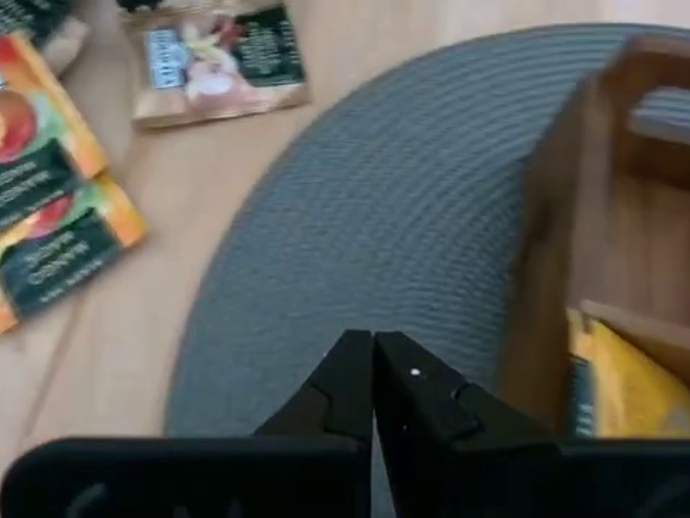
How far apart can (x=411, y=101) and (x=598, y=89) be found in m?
0.076

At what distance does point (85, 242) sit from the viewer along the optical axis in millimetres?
170

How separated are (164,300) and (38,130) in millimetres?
88

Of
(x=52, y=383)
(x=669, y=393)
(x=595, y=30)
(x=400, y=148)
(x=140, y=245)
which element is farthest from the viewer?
(x=595, y=30)

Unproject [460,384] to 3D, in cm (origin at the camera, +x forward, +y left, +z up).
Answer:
(7.6, -1.9, -2.0)

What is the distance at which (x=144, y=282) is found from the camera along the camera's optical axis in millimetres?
169

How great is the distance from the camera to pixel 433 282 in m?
0.175

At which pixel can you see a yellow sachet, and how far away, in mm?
(626, 380), 124 mm

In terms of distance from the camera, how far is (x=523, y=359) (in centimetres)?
15.0

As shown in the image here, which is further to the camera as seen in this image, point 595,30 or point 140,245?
point 595,30

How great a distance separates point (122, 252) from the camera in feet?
0.567

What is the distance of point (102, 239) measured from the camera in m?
0.171

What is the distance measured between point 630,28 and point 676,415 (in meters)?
0.188

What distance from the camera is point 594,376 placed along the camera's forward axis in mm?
121

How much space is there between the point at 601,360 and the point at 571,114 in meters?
0.082

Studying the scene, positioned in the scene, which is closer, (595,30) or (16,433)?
(16,433)

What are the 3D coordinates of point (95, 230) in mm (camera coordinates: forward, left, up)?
(172, 94, 10)

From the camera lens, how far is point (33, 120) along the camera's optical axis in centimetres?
18.1
